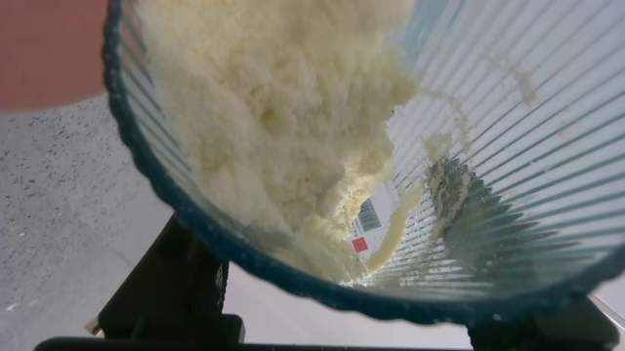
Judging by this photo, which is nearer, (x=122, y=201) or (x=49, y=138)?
(x=49, y=138)

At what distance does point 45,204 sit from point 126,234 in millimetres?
188

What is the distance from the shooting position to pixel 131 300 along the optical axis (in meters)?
0.068

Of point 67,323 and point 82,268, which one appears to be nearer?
point 82,268

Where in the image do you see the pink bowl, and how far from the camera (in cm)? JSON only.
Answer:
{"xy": [49, 49], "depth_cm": 16.4}

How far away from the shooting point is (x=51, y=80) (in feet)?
0.578

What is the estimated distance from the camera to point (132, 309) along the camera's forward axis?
6.7 cm

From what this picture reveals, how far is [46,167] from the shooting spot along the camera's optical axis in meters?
0.215

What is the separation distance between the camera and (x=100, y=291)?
1.557 ft

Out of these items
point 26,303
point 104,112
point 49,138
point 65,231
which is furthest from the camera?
point 26,303

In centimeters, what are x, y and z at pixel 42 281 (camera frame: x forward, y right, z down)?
(31.3, -26.7, 10.2)

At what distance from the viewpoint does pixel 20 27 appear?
0.146m

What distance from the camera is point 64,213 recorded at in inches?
10.59

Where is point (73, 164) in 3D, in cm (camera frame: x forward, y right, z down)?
(23.7, -17.9, -1.1)

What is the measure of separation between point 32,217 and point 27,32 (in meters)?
0.153

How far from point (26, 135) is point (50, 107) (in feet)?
0.068

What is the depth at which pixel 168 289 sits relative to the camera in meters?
0.072

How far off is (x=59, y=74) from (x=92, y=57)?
0.021m

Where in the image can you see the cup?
[508, 127]
